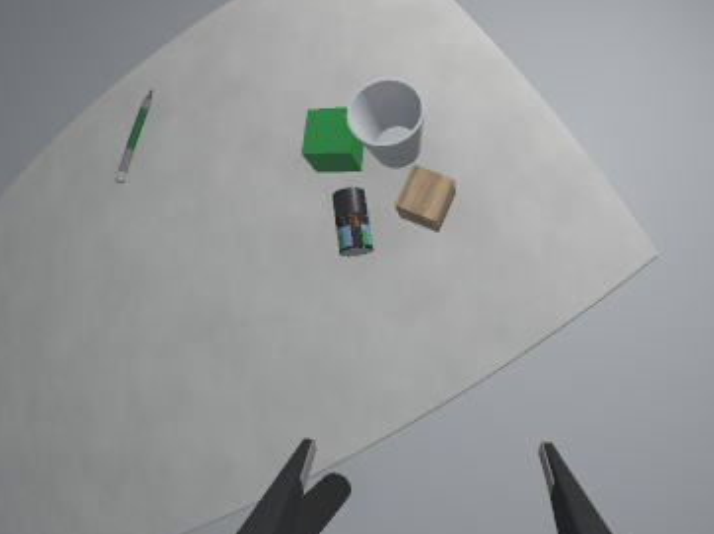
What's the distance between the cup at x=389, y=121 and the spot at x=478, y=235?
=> Looks like 15.1 cm.
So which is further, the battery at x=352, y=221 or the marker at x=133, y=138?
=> The marker sits farther back.
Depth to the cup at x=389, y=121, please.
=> Somewhere near 44.8 cm.
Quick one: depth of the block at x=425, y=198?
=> 39.8 cm, roughly.
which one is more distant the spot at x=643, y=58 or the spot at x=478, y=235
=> The spot at x=643, y=58 is further away.
